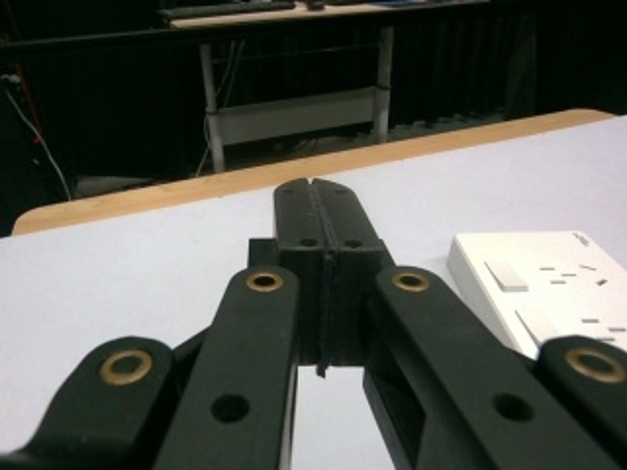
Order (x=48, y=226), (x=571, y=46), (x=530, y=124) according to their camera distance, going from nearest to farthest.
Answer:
(x=48, y=226)
(x=530, y=124)
(x=571, y=46)

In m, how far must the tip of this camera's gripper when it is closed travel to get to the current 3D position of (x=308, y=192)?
0.01

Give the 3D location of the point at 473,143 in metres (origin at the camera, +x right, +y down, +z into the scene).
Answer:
(0.198, -0.114, 0.548)

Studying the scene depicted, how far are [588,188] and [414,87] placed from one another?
2235 millimetres

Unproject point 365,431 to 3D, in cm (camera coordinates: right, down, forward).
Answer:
(2.3, 9.0, 19.7)

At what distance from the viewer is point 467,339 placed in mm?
64

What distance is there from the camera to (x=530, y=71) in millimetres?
1491

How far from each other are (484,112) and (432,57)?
510 millimetres

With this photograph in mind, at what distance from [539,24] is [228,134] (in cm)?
119.2

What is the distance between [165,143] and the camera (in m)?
1.91

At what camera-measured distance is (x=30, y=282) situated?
0.29 m

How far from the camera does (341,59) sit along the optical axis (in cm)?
205.6

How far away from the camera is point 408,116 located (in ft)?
8.41

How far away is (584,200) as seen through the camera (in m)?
0.39

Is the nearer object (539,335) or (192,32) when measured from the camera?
(539,335)

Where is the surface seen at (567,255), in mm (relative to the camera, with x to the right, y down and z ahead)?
(158, 13, 277)

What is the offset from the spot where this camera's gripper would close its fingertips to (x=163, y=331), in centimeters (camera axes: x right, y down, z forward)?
(-9.3, 5.7, 14.1)

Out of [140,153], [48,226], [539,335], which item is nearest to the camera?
[539,335]

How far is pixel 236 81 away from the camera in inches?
76.76

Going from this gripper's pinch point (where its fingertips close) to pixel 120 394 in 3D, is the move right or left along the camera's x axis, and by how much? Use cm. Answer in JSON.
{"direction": "left", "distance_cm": 2.6}

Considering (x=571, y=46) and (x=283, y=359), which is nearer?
(x=283, y=359)

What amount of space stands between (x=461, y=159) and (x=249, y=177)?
0.24 metres

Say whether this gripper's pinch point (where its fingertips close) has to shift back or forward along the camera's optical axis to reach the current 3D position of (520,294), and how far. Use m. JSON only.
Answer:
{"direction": "forward", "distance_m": 0.133}

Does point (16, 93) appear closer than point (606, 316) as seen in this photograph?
No

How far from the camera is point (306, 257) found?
8.7cm
